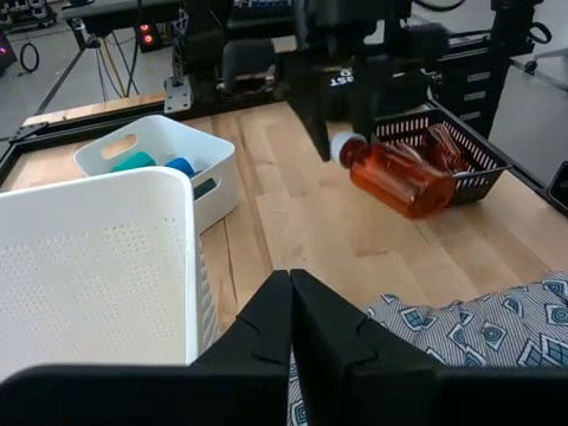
Question: Determine the lateral and vertical displacement of the end effector required to align it with the white cap in the gripper frame. Answer in centimetres. Format: JSON Positive means right and up.
Answer: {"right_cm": 6.1, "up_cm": 0.9}

Question: Does the red bottle seen at (389, 173) lie closer than 50 cm to the tips of the claw? Format: JSON
Answer: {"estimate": true}

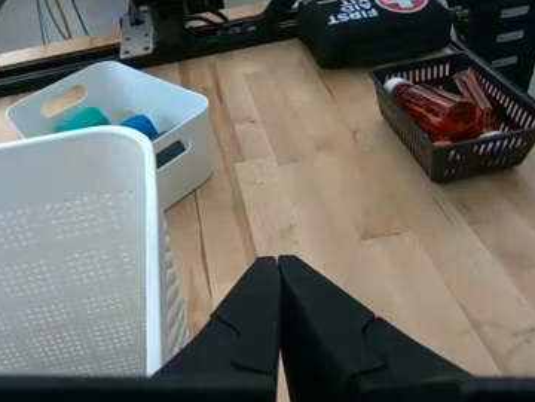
Question: Does the black basket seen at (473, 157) lie closer than 50 cm to the tips of the claw? Format: JSON
Answer: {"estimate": true}

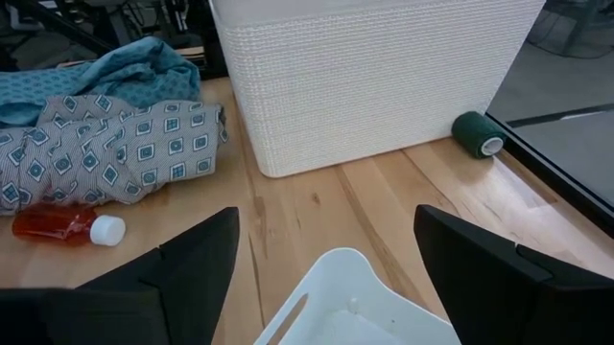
Question: Does the red bottle lie closer than 72 cm to the tips of the claw? Format: JSON
Answer: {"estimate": true}

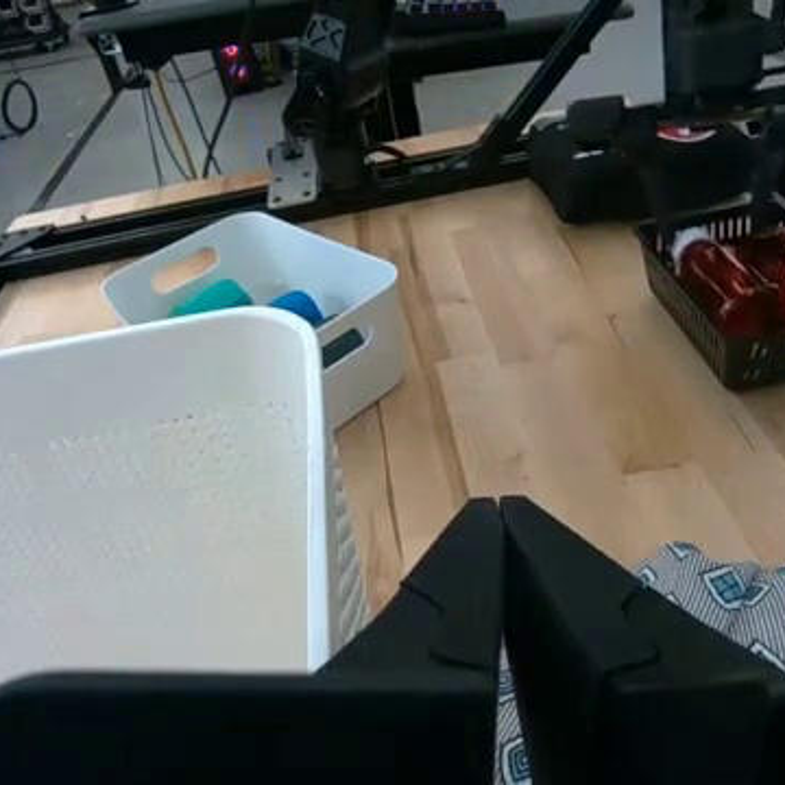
Question: Does the red bottle seen at (731, 293) lie closer than 80 cm to the tips of the claw? Format: JSON
Answer: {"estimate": true}

